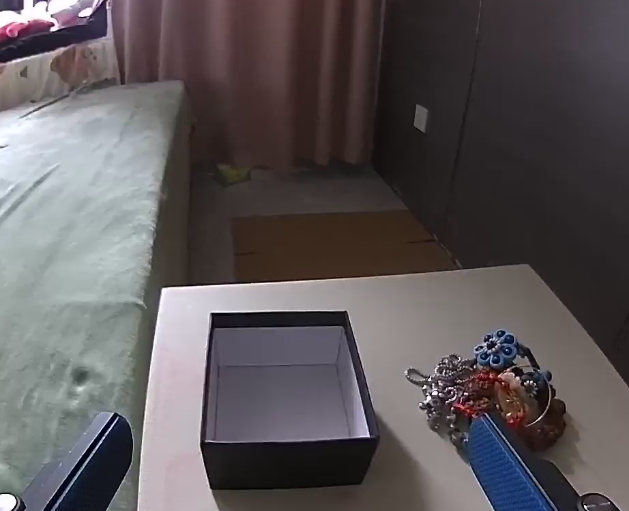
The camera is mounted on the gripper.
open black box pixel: <287, 401>
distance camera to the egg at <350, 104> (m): not in the image
